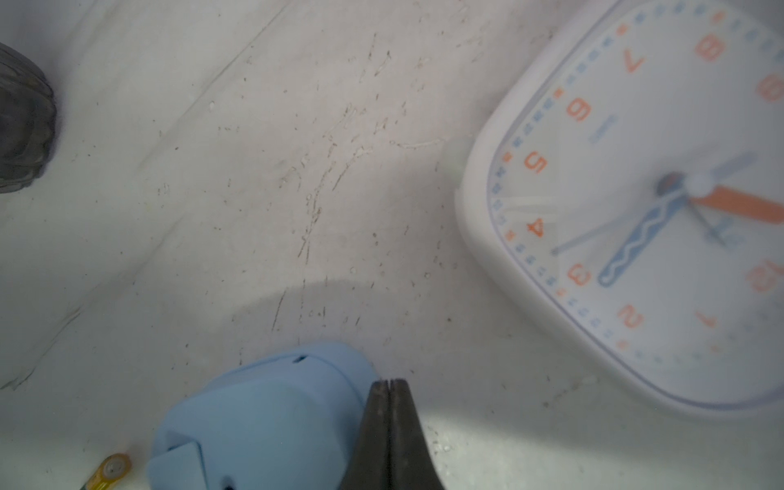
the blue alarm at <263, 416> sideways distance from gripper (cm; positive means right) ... -4
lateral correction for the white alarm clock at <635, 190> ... right
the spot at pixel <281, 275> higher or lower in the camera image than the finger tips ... higher
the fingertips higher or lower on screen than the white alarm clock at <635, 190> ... lower
